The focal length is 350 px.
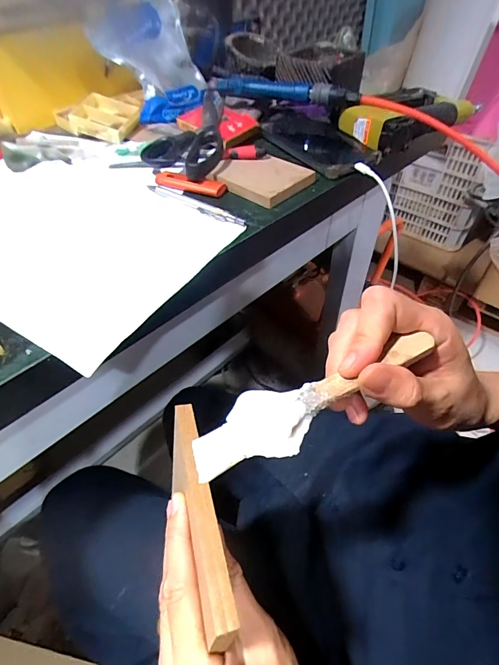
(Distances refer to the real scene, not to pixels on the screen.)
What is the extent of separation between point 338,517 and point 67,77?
2.268 feet

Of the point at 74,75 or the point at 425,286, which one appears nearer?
the point at 74,75

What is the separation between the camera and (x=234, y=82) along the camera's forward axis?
497 millimetres

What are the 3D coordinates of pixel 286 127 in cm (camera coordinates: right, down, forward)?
(5.5, -30.4, 52.7)

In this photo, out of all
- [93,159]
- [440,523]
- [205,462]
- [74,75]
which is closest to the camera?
[205,462]

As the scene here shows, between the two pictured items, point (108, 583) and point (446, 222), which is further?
point (446, 222)

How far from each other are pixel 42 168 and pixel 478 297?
3.609 ft

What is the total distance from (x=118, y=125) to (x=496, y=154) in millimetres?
1098

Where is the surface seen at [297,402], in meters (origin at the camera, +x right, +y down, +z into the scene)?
(0.025, 0.037, 0.186)

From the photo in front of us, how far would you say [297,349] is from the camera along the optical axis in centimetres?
99.5

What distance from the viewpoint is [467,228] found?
1248mm

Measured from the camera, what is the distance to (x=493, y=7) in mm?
1058

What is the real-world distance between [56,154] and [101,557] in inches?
18.42

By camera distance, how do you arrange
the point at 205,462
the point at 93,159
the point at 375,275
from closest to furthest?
the point at 205,462 < the point at 93,159 < the point at 375,275

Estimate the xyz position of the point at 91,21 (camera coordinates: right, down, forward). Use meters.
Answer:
(-0.190, -0.375, 0.428)

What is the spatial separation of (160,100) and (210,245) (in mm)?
241

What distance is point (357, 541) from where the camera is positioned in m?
0.334

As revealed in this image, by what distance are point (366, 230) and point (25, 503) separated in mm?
952

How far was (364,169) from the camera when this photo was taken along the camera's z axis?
0.405 m

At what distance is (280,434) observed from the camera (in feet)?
0.580

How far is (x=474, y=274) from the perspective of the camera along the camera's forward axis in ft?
3.802

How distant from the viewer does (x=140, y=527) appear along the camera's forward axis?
1.209 ft

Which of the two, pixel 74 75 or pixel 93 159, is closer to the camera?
pixel 93 159
